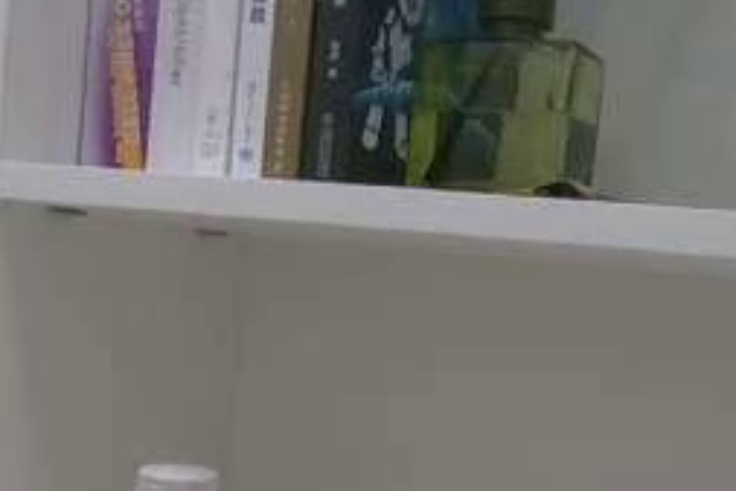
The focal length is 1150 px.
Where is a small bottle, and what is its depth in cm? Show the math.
Location: (507, 103)
Edge pixels: (417, 81), (600, 94)
Apparent size = √((600 − 417)² + (94 − 81)²) = 183 px
True size ≈ 9.3 cm
Distance = focal length × true size ÷ apparent size = 1150 × 9.3 ÷ 183 = 58.4 cm
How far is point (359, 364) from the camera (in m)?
0.737
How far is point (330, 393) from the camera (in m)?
0.745
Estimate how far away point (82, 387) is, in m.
0.619
